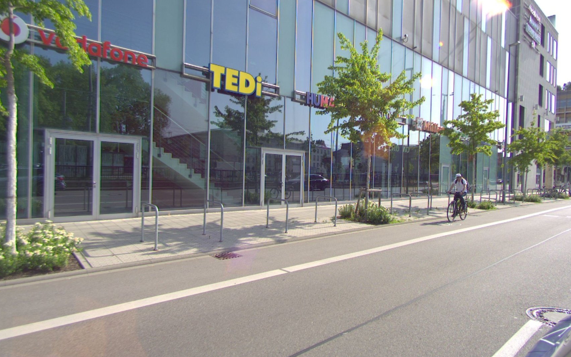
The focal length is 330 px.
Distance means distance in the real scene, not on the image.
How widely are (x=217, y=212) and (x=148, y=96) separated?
5357 mm

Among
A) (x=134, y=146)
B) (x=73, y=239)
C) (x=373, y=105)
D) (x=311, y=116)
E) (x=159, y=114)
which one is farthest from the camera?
(x=311, y=116)

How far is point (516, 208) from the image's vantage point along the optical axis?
17.5m

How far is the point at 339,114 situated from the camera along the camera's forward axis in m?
12.5

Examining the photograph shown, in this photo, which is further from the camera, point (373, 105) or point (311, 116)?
point (311, 116)

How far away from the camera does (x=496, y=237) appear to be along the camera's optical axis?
28.1ft

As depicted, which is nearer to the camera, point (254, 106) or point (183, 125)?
point (183, 125)

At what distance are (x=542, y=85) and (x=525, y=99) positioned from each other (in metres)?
6.73

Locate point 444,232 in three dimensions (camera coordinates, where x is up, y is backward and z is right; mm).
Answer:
(-1461, -9381, 4496)

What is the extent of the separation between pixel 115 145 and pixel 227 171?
48.5 meters

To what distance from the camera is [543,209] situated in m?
17.2

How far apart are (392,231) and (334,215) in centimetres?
267

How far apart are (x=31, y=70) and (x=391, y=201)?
16.7 meters

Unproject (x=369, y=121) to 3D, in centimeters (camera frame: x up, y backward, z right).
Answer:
(203, -1221, 312)

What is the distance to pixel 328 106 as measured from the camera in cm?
1150

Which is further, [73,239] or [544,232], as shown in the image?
[544,232]

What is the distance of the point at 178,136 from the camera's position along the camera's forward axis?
13.9 meters

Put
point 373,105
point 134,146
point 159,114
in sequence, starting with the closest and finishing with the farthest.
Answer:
point 134,146 < point 373,105 < point 159,114

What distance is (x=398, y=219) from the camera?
1210cm

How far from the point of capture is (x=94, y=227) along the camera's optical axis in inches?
327

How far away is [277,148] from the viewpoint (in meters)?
13.7

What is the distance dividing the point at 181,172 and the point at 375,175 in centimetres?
1079

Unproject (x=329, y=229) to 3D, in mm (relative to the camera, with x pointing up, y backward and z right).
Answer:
(-1399, -9353, 1235)
